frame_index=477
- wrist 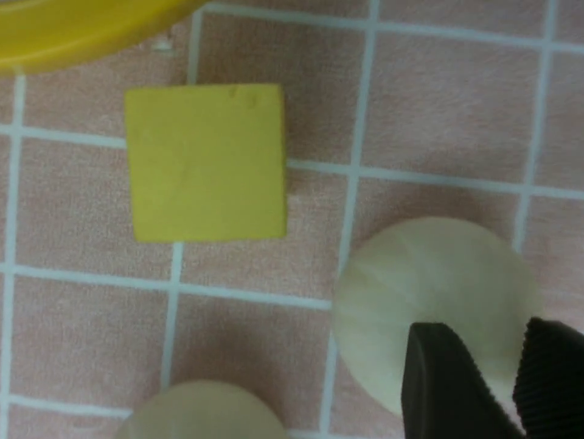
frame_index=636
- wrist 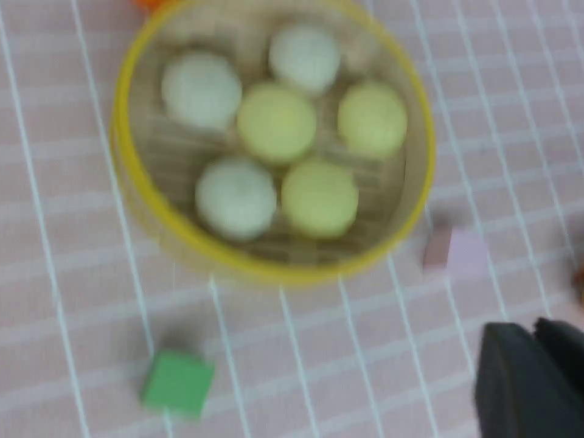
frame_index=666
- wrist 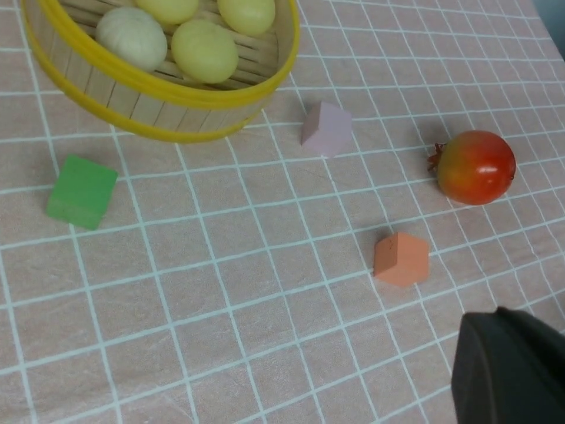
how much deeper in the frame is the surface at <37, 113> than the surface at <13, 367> 5.9 centimeters
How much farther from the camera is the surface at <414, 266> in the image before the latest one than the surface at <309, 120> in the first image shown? 28.4 centimeters
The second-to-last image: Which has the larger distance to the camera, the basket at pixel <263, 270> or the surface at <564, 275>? the surface at <564, 275>
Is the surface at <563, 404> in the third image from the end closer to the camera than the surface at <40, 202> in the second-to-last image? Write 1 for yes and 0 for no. 1
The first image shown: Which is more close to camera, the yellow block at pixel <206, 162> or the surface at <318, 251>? the yellow block at pixel <206, 162>
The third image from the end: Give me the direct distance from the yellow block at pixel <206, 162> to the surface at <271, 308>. 5.1 centimeters
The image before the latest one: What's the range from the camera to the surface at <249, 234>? 32.6 centimeters
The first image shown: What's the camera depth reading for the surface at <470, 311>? 12.1 centimeters
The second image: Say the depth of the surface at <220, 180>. 32.0 centimeters
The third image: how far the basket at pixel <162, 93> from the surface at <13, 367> 20.6 centimeters
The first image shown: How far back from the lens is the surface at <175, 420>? 13.1 centimeters
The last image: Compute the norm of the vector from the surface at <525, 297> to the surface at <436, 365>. 16.4 centimeters
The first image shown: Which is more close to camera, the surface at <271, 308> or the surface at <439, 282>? the surface at <439, 282>
